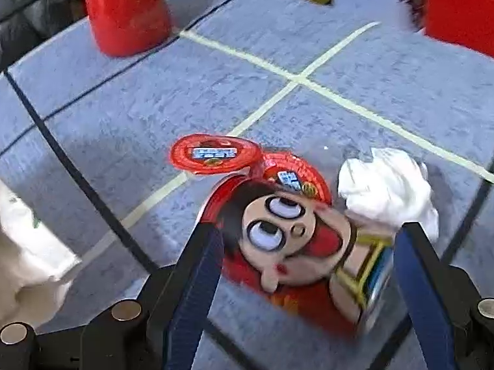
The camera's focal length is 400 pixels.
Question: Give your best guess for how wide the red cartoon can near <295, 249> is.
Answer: Probably around 0.048 m.

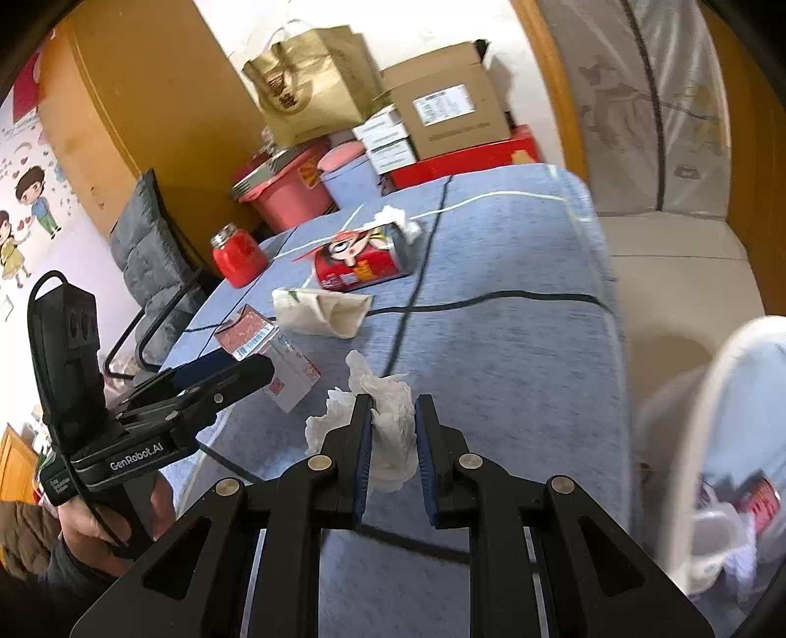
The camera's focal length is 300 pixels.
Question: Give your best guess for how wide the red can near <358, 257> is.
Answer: Probably around 0.054 m.

